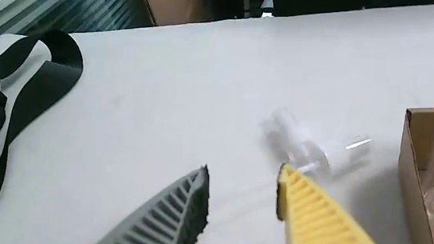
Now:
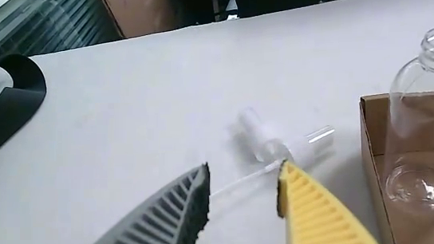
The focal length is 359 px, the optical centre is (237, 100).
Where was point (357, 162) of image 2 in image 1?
[392, 174]
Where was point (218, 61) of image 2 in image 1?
[255, 57]
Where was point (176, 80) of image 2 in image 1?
[211, 71]
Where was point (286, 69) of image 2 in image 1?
[324, 73]
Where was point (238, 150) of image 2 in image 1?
[270, 148]
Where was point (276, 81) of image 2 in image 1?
[312, 84]
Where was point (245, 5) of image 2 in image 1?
[280, 5]
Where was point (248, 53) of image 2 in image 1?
[285, 52]
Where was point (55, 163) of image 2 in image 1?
[88, 140]
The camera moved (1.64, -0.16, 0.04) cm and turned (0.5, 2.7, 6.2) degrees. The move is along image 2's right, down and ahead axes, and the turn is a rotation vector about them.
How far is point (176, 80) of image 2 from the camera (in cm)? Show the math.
In image 1: (211, 71)
Lens distortion: small
Without the rotation = (211, 71) rotated by (-0.5, -2.7, -6.2) degrees = (191, 78)
Shift in x = 191 − 176 = 15 px
Pixels from centre = 191 − 237 = -46 px
Depth = (focal length × move right − pixels from centre × move ahead) / shift = (359 × 1.64 − (-46) × 0.04) / 15 = (588.76 − (-1.84)) / 15 = 590.6 / 15 = 39.4 cm
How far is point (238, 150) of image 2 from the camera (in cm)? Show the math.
In image 1: (270, 148)
Lens distortion: small
Without the rotation = (270, 148) rotated by (-0.5, -2.7, -6.2) degrees = (258, 148)
Shift in x = 258 − 238 = 20 px
Pixels from centre = 258 − 237 = 21 px
Depth = (focal length × move right − pixels from centre × move ahead) / shift = (359 × 1.64 − 21 × 0.04) / 20 = (588.76 − 0.84) / 20 = 587.92 / 20 = 29.4 cm
